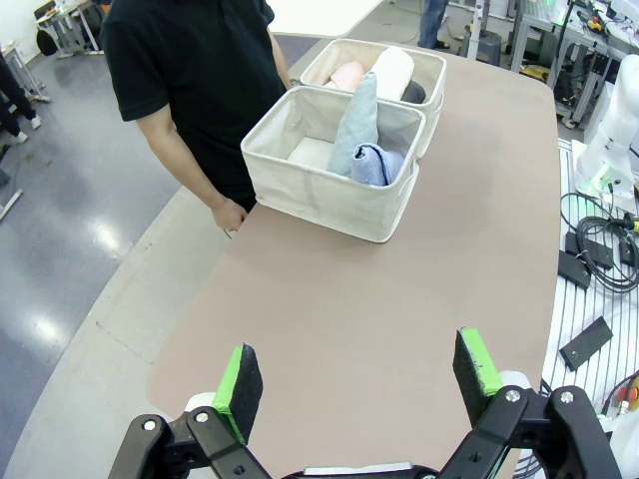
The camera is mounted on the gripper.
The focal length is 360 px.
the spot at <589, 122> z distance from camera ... 1.91 meters
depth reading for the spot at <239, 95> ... 0.74 meters
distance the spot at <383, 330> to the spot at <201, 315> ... 0.30 meters
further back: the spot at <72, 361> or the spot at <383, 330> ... The spot at <72, 361>
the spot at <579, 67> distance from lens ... 1.86 meters
